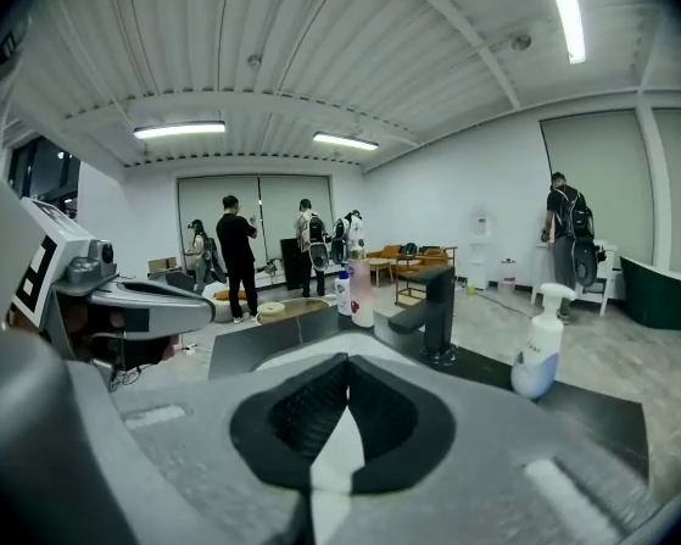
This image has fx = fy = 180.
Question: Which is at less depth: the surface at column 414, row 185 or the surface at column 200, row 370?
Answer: surface at column 200, row 370

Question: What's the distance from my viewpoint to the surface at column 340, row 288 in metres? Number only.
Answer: 0.56

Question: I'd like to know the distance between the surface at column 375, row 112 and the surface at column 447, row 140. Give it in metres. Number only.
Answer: 1.45

